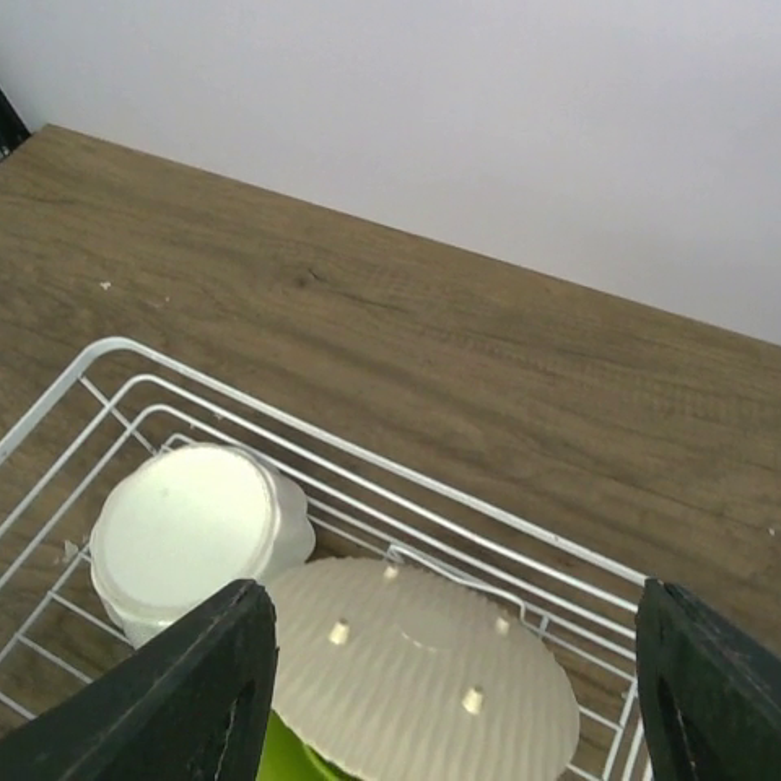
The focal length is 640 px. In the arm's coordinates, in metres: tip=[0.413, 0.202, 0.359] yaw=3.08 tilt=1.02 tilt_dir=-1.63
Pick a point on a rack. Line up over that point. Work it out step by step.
Rack: pixel (20, 633)
Spot straight below the gripper: (455, 740)
Offset right in the picture ≈ -0.286 m
Offset up in the picture ≈ 0.068 m
Picture right, in the arm's axes = (cos(yaw), sin(yaw)) = (cos(3.08), sin(3.08)) = (-0.998, 0.062)
Picture up, in the arm's axes = (-sin(yaw), cos(yaw)) = (-0.062, -0.998)
Move = offset right × picture right + offset up × picture up = -0.286 × (-0.998, 0.062) + 0.068 × (-0.062, -0.998) = (0.281, -0.086) m
Target = tip + move = (0.413, 0.202) + (0.281, -0.086) = (0.694, 0.116) m
Length of the move = √(0.281² + (-0.086)²) = 0.294 m
Lined up before moving (within 0.02 m)? 0.294 ≥ 0.02, so no
